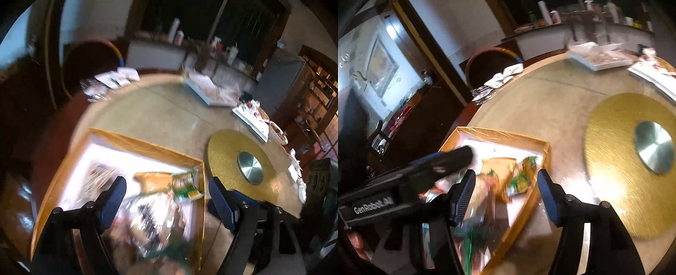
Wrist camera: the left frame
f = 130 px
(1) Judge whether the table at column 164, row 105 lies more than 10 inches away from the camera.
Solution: yes
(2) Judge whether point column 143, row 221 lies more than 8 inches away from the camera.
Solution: no
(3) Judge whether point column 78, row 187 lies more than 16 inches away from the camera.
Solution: no
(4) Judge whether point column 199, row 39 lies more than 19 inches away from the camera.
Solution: yes
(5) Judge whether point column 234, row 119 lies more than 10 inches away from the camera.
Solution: yes
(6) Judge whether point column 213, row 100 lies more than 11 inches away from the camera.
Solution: yes
